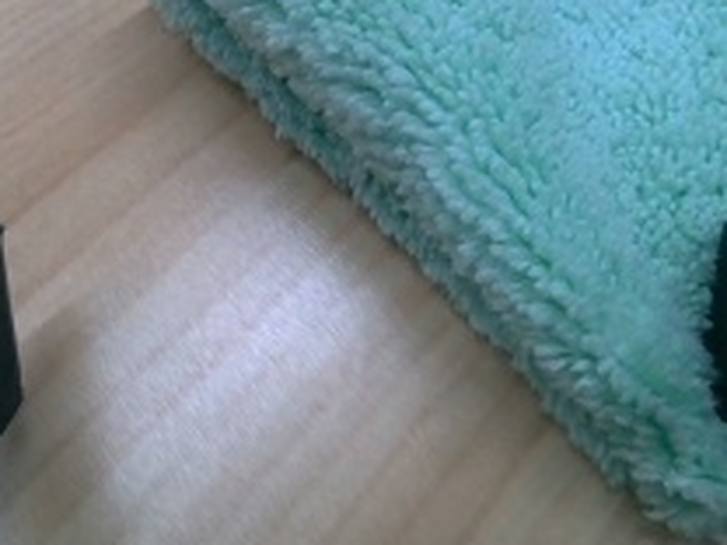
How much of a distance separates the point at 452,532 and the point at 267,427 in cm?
2.7

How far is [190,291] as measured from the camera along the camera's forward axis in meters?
0.107

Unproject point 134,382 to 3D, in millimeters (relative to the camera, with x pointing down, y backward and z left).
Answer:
(15, -101, 31)

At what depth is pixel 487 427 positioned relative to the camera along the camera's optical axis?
102mm

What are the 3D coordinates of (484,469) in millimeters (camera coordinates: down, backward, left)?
(26, -100, -15)

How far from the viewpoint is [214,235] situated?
0.362 feet

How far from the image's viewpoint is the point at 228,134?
4.61 inches

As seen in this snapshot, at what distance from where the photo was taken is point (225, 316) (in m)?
0.106

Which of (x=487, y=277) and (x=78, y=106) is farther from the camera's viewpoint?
(x=78, y=106)

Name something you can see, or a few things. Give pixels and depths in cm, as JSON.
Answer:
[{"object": "towel", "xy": [648, 68], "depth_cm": 10.0}]

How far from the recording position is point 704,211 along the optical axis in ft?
0.313

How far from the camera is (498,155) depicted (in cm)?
9.0

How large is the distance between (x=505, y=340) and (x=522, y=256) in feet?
0.061

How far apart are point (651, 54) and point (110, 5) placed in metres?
0.086

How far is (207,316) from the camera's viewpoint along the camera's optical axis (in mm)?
105
